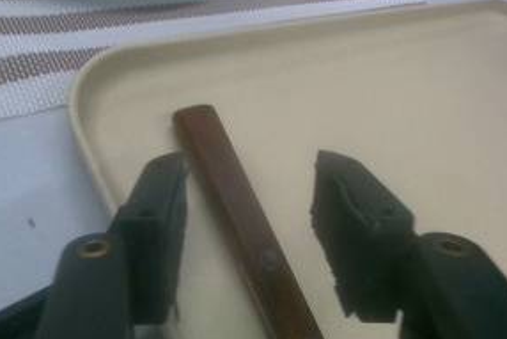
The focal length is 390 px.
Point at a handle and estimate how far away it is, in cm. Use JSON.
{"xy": [236, 204], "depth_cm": 12.7}
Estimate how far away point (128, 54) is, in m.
0.148
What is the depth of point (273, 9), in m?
0.219
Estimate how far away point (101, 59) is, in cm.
14.0
